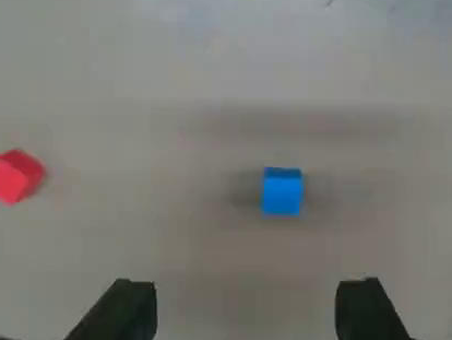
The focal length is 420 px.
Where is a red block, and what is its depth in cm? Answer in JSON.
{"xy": [11, 175], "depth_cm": 38.5}
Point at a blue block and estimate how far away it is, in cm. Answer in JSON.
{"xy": [280, 189], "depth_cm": 38.7}
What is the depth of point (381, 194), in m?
0.427
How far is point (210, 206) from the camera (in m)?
0.429
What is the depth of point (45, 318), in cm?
46.0
